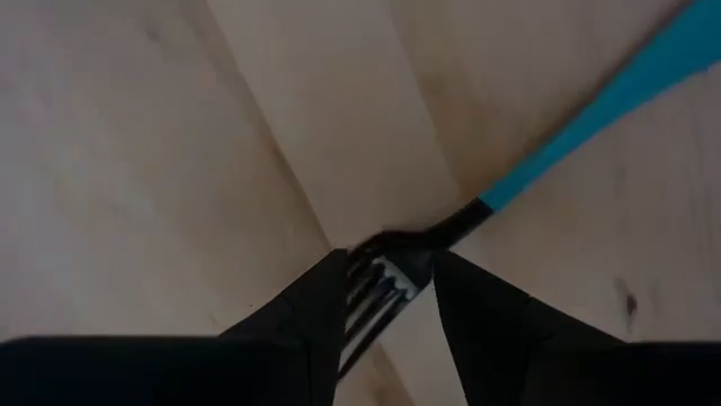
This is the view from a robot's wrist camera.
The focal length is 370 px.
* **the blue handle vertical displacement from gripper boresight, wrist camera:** Up 0.062 metres
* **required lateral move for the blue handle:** Right
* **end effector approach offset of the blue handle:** 0.028 metres
